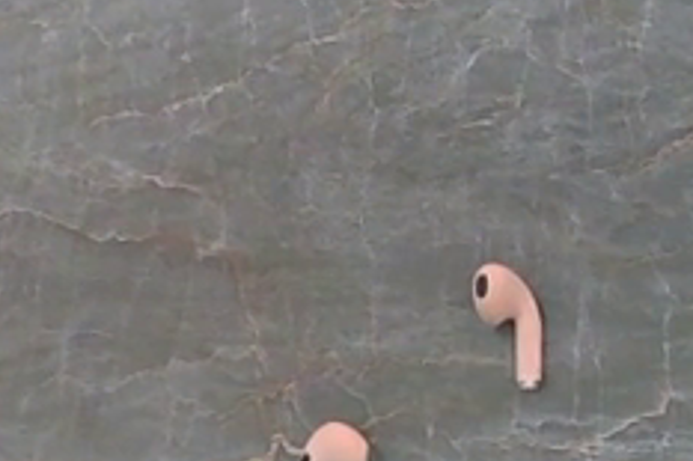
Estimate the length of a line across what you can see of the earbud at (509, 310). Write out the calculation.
True size ≈ 3.0 cm
Edge pixels: (484, 265), (543, 368)
Size in the image = sqrt((543 - 484)^2 + (368 - 265)^2) = 119 px
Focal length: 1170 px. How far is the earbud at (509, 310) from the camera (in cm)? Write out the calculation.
Distance = focal length * true size / size in the image = 1170 * 3.0 / 119 = 29.5 cm
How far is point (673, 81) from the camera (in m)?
0.29
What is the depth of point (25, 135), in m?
0.41
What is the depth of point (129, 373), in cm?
36.6
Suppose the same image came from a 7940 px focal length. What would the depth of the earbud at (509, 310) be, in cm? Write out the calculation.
Distance = focal length * true size / size in the image = 7940 * 3.0 / 119 = 200.2 cm
